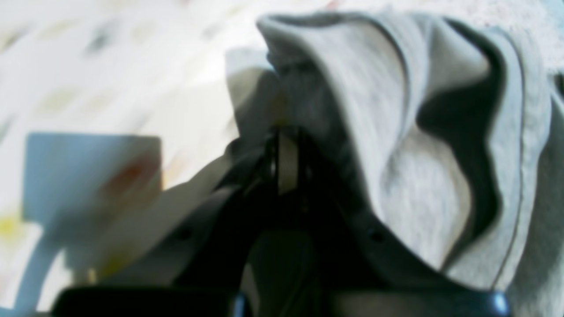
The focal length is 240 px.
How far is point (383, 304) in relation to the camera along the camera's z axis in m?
0.040

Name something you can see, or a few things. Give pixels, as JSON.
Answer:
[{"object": "T-shirt", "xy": [396, 132]}]

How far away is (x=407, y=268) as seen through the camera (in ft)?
0.181
